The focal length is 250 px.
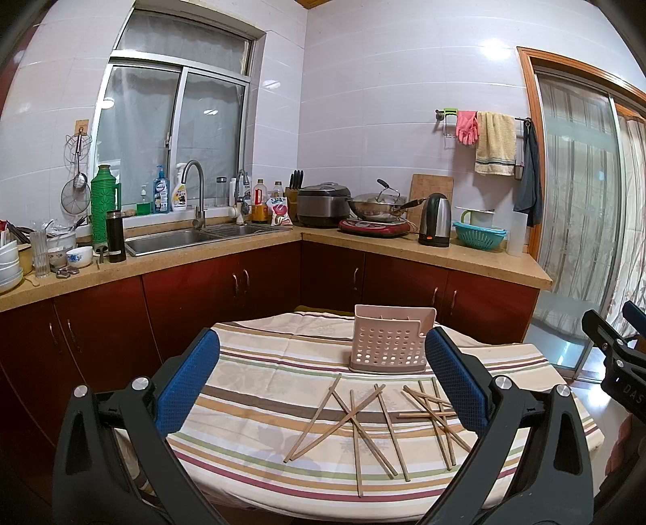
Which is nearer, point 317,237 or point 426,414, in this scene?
point 426,414

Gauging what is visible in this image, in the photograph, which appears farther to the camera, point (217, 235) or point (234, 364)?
point (217, 235)

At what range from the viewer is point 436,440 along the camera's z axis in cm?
31.6

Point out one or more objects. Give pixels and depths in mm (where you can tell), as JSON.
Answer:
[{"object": "kettle", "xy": [436, 220], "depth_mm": 969}, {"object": "striped tablecloth", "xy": [263, 388], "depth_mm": 452}, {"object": "L-shaped counter", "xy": [404, 250], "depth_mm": 923}, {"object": "pink perforated utensil holder", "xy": [390, 345], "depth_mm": 489}, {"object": "sink", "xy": [182, 238]}]

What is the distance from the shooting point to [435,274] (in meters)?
0.864

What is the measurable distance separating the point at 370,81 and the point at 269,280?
147.0 cm

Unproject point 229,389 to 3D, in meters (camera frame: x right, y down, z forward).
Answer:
(-0.190, 0.264, 0.434)

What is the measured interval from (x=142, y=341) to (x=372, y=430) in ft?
2.474

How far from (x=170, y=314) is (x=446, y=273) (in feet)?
3.278

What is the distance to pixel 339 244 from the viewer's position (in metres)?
1.100

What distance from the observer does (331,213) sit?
4.317 feet

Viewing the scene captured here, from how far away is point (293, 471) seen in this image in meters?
0.270

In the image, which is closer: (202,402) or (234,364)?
(202,402)

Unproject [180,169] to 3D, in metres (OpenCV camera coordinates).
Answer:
(-0.816, -0.520, 1.187)

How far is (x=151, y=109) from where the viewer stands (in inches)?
40.49

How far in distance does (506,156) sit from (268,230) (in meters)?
1.310

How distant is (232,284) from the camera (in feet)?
3.070

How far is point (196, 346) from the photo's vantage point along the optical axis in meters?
0.090
